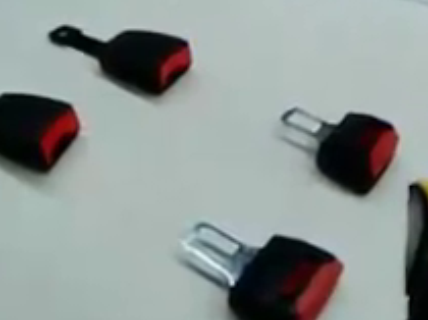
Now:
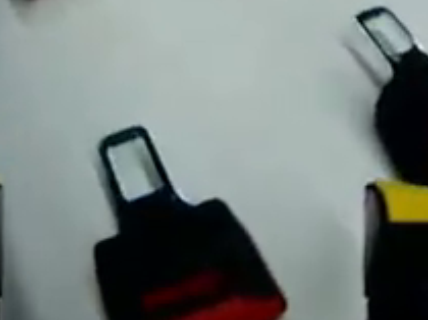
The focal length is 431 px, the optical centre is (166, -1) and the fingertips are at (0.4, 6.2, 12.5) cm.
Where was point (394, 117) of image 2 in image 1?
[330, 161]
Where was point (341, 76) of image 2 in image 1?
[282, 155]
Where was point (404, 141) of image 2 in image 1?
[345, 172]
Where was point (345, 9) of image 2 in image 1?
[270, 117]
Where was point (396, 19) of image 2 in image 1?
[304, 112]
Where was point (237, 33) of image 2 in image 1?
[207, 152]
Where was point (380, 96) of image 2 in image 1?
[316, 155]
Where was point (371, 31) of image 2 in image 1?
[292, 124]
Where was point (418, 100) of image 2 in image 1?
[342, 146]
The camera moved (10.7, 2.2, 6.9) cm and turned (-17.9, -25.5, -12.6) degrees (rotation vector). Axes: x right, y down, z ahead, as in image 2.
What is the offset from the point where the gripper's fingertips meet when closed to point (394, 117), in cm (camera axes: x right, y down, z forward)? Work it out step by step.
Match in image 1: (330, 161)
Lens distortion: noticeable, but triangulation still works here
With the camera's turn undone = (330, 161) rotated by (17.9, 25.5, 12.6) degrees = (544, 105)
Parallax in x = 544 - 394 = 150 px
Pixels from centre = 544 - 166 = 378 px
Depth = (focal length * move right - pixels from centre * move ahead) / parallax = (431 * 10.7 - 378 * 6.9) / 150 = (4611.7 - 2608.2) / 150 = 2003.5 / 150 = 13.4 cm
Right of the camera ~ 8.1 cm
Down from the camera ~ 4.2 cm
Offset = (right, down, depth) - fingertips = (8.1, 4.2, 13.4) - (0.4, 6.2, 12.5) = (7.7, -2.0, 0.9) cm
Between the fingers? no
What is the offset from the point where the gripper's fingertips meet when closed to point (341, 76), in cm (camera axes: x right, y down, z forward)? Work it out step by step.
Match in image 1: (282, 155)
Lens distortion: noticeable, but triangulation still works here
With the camera's turn undone = (282, 155) rotated by (17.9, 25.5, 12.6) degrees = (481, 79)
Parallax in x = 481 - 341 = 140 px
Pixels from centre = 481 - 166 = 315 px
Depth = (focal length * move right - pixels from centre * move ahead) / parallax = (431 * 10.7 - 315 * 6.9) / 140 = (4611.7 - 2173.5) / 140 = 2438.2 / 140 = 17.4 cm
Right of the camera ~ 7.6 cm
Down from the camera ~ 3.3 cm
Offset = (right, down, depth) - fingertips = (7.6, 3.3, 17.4) - (0.4, 6.2, 12.5) = (7.2, -2.9, 4.9) cm
Between the fingers? no
